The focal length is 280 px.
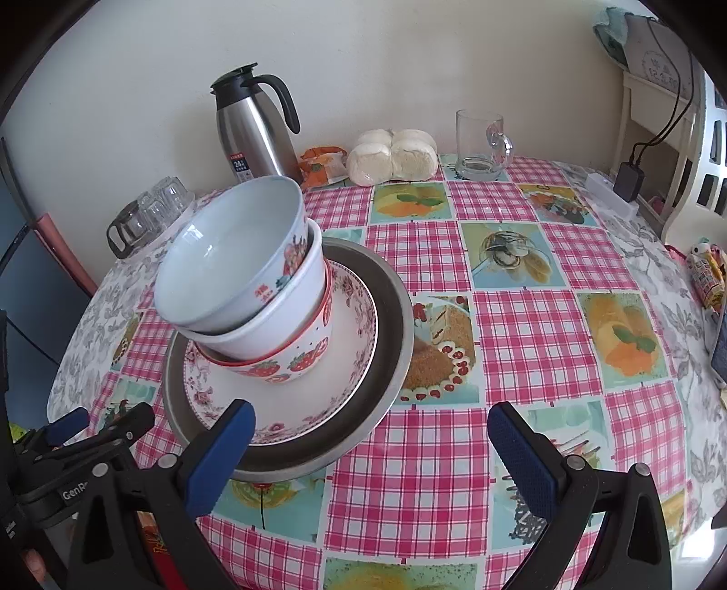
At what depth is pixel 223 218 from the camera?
17.7cm

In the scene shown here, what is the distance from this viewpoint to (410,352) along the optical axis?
0.184 meters

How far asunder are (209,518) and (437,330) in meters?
0.283

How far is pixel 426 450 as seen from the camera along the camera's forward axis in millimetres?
196

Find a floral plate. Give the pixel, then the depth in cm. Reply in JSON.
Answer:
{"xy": [346, 363], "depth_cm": 21.2}

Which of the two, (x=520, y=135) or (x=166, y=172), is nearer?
(x=520, y=135)

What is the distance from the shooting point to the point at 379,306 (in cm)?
21.7

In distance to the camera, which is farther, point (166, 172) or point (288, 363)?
point (166, 172)

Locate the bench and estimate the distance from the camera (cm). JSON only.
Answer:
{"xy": [455, 454], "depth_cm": 18.9}

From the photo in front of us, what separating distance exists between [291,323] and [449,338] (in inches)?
6.06

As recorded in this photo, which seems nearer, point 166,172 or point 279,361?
point 279,361

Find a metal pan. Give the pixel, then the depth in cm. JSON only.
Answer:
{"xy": [395, 327], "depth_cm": 19.9}

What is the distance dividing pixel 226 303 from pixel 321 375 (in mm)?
113

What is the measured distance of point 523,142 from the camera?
45.1 cm

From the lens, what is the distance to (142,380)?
0.924ft

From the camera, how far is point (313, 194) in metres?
0.454

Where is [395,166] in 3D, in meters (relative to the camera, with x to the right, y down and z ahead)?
(0.043, -0.246, 0.398)

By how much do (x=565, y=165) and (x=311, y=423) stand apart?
0.646 meters

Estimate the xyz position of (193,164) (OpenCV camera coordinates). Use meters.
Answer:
(-0.464, -0.414, 0.547)

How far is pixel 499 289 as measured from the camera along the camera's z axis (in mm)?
271
